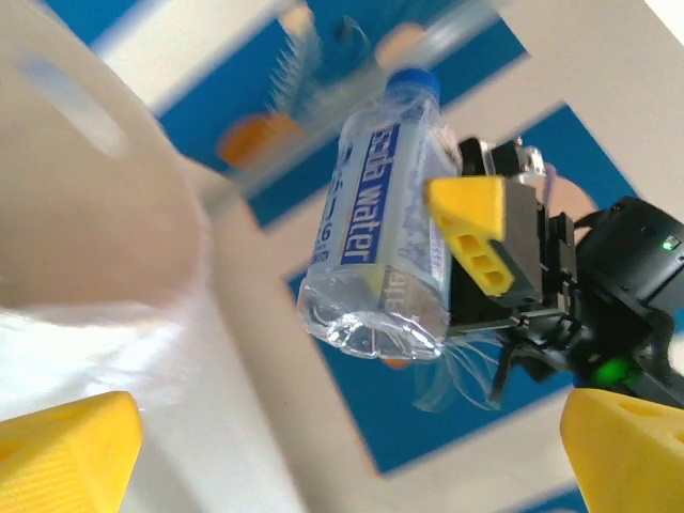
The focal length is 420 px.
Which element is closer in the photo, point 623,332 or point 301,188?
point 623,332

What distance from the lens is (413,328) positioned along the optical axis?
0.555 ft

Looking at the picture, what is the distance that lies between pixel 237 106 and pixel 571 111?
22.70 inches

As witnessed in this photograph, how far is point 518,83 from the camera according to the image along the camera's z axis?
0.748 metres

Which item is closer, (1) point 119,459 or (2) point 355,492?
(1) point 119,459

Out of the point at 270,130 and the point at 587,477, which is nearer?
the point at 587,477

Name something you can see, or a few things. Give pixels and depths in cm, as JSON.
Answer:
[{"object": "held bottle", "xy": [379, 214], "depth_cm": 17.7}]

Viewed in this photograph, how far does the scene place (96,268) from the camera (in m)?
0.350

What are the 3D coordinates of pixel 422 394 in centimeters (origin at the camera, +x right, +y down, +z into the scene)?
(14.3, 24.8, 74.8)

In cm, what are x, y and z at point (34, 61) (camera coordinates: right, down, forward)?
(-23.4, -14.8, 31.6)

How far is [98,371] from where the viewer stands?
20.4 cm

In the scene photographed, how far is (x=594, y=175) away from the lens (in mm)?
694

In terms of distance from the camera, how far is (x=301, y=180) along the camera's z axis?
34.47 inches

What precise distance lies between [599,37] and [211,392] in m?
0.884

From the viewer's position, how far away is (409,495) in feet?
2.413

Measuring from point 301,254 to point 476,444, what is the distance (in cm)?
47.0

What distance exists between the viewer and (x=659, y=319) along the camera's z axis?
0.264 metres

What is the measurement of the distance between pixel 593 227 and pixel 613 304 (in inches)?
2.05
